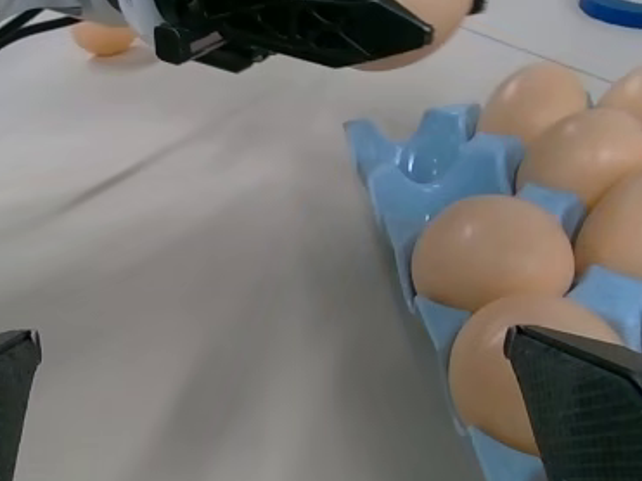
[INFO] the spot at pixel (625, 184) behind the spot at pixel (96, 478) (depth): 38 millimetres
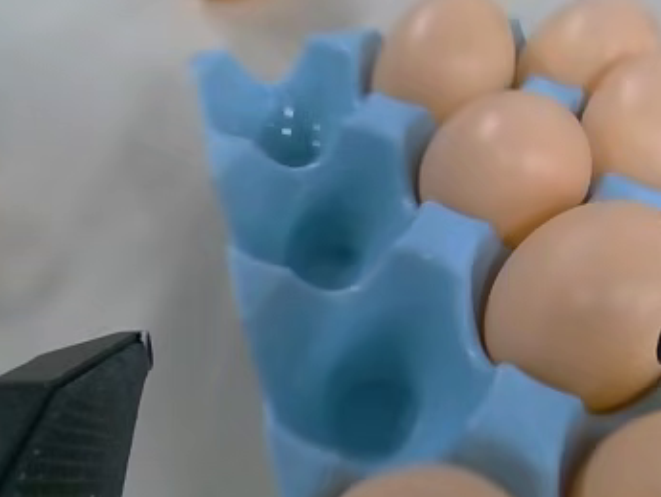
[INFO] the spot at pixel (573, 208) behind the spot at pixel (117, 490) (depth): 94 millimetres
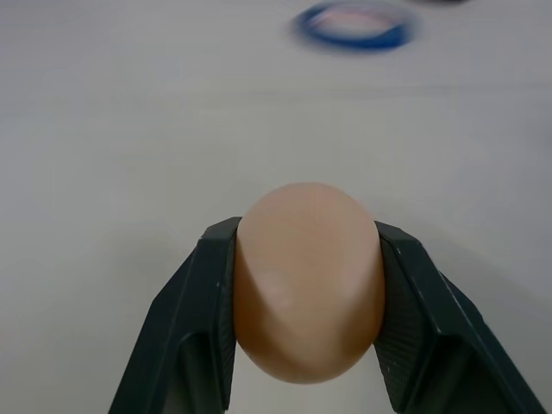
[INFO] the spot at pixel (337, 17) behind the spot at pixel (274, 266) (depth): 320 millimetres
